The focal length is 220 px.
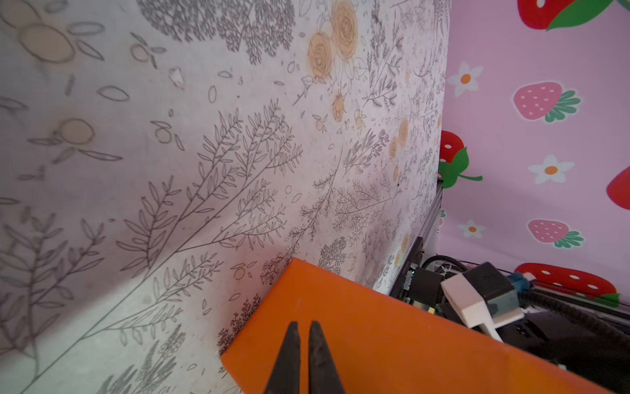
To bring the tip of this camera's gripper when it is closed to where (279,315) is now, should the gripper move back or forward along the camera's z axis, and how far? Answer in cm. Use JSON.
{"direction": "forward", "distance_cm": 5.0}

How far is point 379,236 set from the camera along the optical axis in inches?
12.54

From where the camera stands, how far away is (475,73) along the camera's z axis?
47.1cm

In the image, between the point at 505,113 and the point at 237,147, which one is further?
the point at 505,113

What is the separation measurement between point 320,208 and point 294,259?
4.8cm

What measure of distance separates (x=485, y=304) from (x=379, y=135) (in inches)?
7.24

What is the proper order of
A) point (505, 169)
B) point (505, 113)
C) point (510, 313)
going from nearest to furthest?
point (510, 313) → point (505, 113) → point (505, 169)

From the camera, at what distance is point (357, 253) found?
270 mm

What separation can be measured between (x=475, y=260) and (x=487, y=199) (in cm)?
21.4

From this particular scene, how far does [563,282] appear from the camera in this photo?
575 millimetres

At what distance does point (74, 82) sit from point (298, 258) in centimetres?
14.3

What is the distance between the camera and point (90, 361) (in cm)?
9.0

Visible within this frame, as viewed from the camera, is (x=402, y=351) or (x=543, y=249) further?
(x=543, y=249)

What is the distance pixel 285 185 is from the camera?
15.7 cm

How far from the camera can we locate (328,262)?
223 mm

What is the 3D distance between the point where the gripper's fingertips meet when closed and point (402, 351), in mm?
52

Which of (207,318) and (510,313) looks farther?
(510,313)

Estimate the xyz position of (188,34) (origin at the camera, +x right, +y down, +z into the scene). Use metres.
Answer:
(-0.051, -0.070, 0.097)

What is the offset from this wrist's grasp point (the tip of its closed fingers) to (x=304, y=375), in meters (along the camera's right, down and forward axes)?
(0.000, 0.028, 0.017)

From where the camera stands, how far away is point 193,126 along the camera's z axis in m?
0.104

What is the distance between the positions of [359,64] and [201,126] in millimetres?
163

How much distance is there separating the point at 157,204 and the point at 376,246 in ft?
0.920

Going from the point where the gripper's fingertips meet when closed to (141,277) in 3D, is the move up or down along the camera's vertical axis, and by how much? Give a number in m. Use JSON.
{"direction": "up", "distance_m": 0.022}

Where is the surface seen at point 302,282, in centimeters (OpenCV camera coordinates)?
(-0.2, 4.9, 15.4)

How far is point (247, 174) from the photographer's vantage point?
5.20 inches

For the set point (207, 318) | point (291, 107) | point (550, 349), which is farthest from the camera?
point (550, 349)

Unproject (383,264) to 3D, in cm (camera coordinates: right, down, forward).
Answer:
(12.4, 8.7, 35.3)
